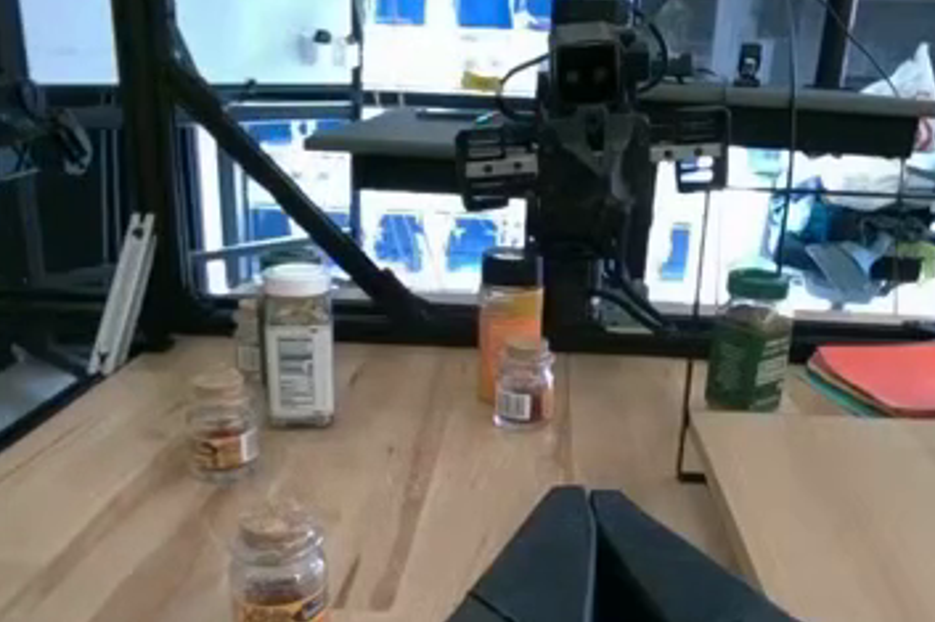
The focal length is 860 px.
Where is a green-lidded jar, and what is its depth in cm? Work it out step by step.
Position in the image: (753, 324)
Edges: (713, 332), (789, 344)
Span in pixels = sqrt((789 - 713)^2 + (344 - 332)^2) = 77 px
Real span: about 5.3 cm
Depth = focal length * real span / span in pixels = 860 * 5.3 / 77 = 59.2 cm
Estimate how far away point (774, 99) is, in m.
1.026
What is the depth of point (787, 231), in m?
2.936
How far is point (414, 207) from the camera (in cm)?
113.4
